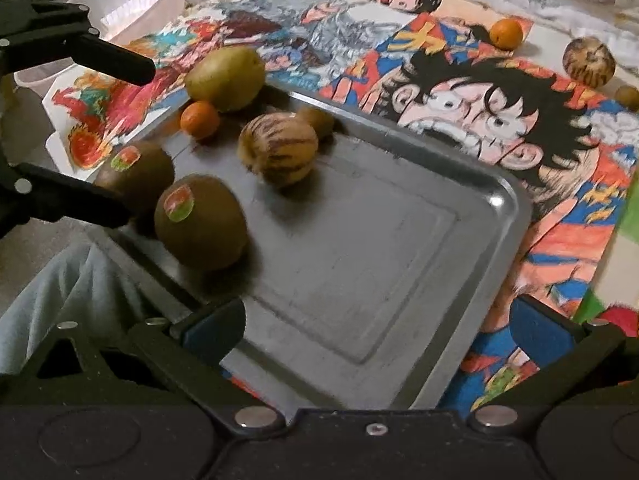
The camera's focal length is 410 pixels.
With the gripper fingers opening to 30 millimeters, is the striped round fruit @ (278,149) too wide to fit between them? yep
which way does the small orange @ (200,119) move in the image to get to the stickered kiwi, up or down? down
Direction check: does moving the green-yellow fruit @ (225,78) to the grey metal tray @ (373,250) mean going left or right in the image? right
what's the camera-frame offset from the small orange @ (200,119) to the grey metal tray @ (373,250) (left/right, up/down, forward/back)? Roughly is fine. 139 millimeters right; 96 millimeters down; 47 millimeters back
